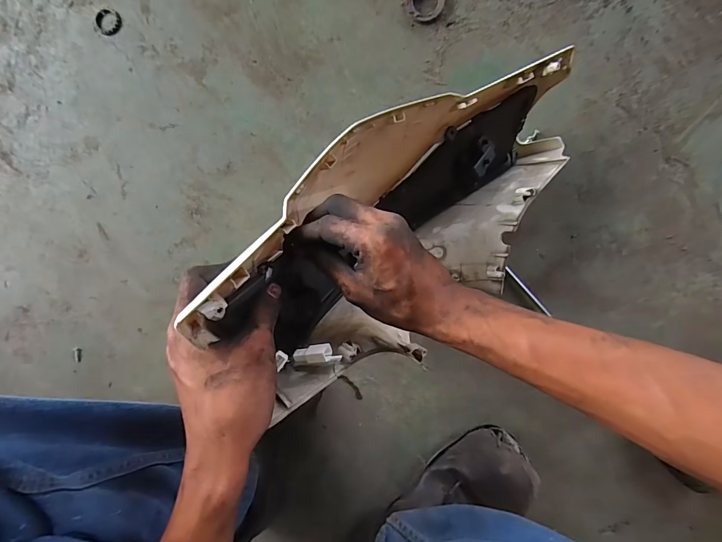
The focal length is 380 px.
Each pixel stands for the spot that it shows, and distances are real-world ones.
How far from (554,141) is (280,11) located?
1.319ft

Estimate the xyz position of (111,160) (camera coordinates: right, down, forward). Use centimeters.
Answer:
(-36.1, -16.0, 55.3)

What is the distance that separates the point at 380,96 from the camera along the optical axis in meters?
0.513

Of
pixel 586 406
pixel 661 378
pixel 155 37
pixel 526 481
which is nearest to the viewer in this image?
pixel 661 378

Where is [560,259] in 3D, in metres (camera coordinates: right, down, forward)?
(0.260, -0.016, 0.498)

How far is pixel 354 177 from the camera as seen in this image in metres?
0.426

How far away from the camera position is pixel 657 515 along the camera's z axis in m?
0.501

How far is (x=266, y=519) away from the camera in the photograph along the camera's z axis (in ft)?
1.575

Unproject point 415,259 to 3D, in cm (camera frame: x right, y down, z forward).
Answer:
(4.0, -0.8, 27.8)

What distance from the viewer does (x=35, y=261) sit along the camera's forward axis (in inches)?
22.09

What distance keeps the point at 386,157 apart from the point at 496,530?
39.1cm

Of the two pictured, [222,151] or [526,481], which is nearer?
[526,481]

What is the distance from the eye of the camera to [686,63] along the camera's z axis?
1.588 feet

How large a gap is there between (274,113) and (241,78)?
67 millimetres

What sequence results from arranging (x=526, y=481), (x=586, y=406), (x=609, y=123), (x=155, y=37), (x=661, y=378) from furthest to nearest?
(x=155, y=37) → (x=609, y=123) → (x=526, y=481) → (x=586, y=406) → (x=661, y=378)

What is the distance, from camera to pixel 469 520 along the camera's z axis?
15.42 inches

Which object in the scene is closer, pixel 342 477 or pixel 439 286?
pixel 439 286

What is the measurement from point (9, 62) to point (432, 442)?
2.674ft

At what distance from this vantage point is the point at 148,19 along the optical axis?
21.29 inches

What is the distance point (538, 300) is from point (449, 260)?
0.449ft

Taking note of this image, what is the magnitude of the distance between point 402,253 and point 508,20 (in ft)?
1.385

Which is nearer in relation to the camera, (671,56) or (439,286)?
(439,286)

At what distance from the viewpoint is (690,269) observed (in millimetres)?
490
